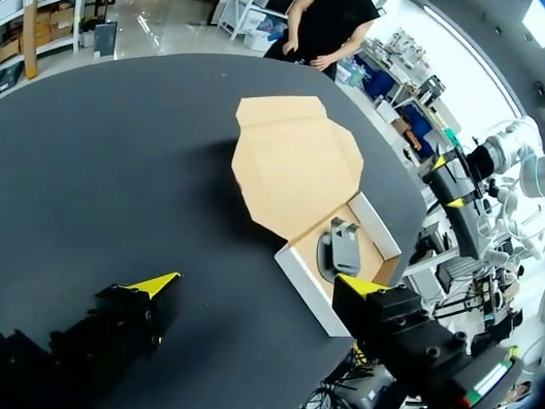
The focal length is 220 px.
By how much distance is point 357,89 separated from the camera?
3605 millimetres

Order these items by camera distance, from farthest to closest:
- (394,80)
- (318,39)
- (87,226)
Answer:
(394,80), (318,39), (87,226)

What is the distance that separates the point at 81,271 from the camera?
15.2 centimetres

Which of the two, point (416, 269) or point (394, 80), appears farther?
point (394, 80)

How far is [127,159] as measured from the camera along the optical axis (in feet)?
0.77

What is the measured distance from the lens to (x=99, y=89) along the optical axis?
253 millimetres

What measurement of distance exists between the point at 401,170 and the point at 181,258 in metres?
0.68

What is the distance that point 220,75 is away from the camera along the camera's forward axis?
0.41 metres

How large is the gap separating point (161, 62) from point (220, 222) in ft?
1.26

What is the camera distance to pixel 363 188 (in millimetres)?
444

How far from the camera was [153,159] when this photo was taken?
0.25 metres

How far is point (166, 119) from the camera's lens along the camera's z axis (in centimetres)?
29.2

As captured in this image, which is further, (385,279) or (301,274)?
(385,279)

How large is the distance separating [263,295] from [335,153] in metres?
0.24

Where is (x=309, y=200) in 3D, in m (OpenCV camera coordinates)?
(0.047, -0.005, 0.276)

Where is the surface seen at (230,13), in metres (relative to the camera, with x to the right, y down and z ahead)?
(-0.543, -2.715, 2.179)

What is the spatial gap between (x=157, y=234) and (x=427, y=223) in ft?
8.51

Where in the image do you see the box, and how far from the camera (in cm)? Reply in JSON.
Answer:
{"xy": [300, 272], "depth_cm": 24.2}
